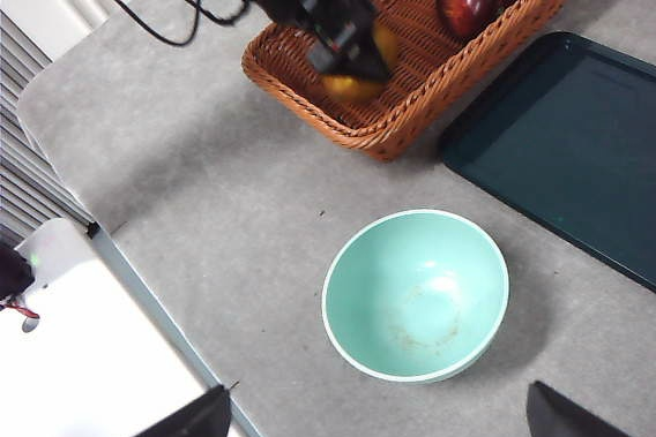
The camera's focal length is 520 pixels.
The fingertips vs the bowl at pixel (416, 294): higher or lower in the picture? lower
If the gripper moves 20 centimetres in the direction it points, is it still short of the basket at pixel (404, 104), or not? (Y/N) Y
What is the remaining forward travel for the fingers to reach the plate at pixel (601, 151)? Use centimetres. 29.8 centimetres
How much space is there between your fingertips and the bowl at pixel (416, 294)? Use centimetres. 26.4 centimetres
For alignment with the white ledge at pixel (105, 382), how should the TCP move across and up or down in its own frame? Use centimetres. 22.3 centimetres left / 16.4 centimetres down
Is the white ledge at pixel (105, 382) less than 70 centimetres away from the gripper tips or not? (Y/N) Y
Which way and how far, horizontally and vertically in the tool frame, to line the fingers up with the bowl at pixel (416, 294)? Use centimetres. 2.7 centimetres right / 8.1 centimetres down
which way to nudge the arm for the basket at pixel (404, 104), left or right right
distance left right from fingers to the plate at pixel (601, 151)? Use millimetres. 168 millimetres right
